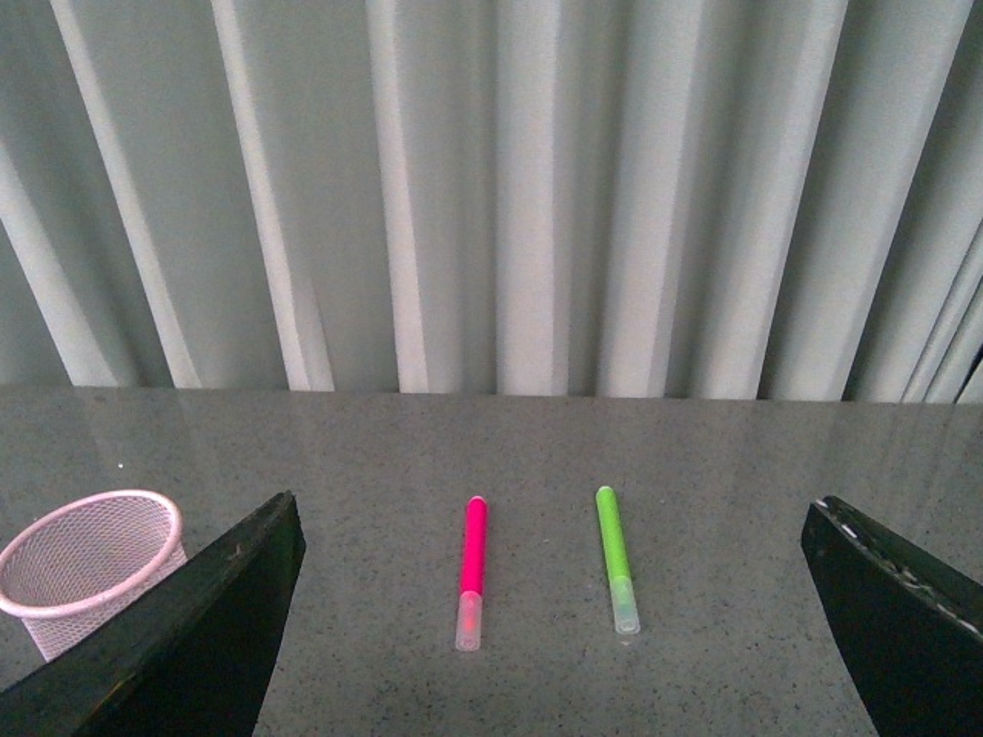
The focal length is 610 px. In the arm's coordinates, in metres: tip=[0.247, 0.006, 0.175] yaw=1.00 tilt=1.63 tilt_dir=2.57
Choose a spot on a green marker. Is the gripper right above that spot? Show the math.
Green marker: at (615, 555)
Going straight down, the gripper lands: below the picture
Offset right in the picture ~ 0.071 m
Offset up in the picture ~ 0.252 m
Picture right, in the arm's axes = (cos(yaw), sin(yaw)) = (cos(1.00), sin(1.00)) = (0.540, 0.841)
Picture up, in the arm's axes = (-sin(yaw), cos(yaw)) = (-0.841, 0.540)
Move = offset right * picture right + offset up * picture up = 0.071 * (0.540, 0.841) + 0.252 * (-0.841, 0.540) = (-0.174, 0.196) m
New position = tip + move = (0.247, 0.006) + (-0.174, 0.196) = (0.073, 0.202) m
Distance to move = sqrt((-0.174)**2 + 0.196**2) = 0.262 m
Lined up (within 0.02 m)? 0.262 >= 0.02, so no
